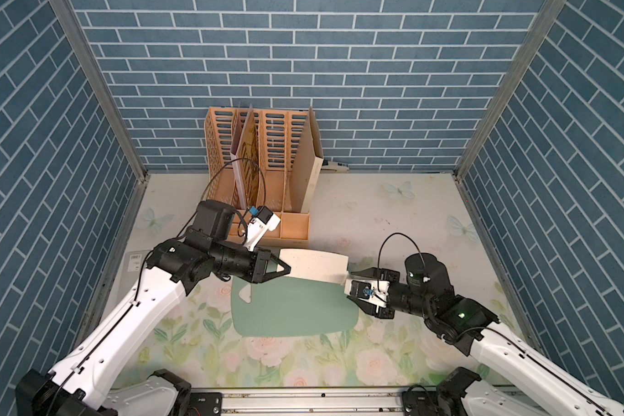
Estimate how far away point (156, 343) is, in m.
0.845
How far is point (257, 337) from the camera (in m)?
0.858
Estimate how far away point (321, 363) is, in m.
0.823
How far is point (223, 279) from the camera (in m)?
0.652
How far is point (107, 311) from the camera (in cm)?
90.2
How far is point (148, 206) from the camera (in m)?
1.132
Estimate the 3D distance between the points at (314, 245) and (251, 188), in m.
0.262
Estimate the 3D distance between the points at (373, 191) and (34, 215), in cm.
97.2
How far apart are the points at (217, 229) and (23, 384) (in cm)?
31.3
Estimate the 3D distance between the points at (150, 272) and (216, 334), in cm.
43.5
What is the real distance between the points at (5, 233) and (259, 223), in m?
0.503
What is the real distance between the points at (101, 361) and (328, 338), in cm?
57.4
